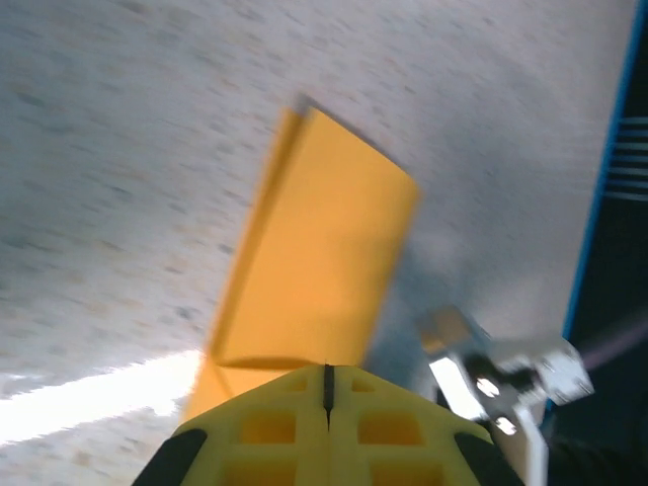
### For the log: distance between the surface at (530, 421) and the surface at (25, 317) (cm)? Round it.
Roughly 18 cm.

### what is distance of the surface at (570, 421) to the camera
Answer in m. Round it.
Roughly 0.63 m.

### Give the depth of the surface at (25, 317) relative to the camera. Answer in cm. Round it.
Roughly 10 cm.

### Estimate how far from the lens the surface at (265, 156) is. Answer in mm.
Roughly 146 mm.

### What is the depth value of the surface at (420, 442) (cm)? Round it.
Roughly 6 cm.

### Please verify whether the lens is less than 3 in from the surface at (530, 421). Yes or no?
No.

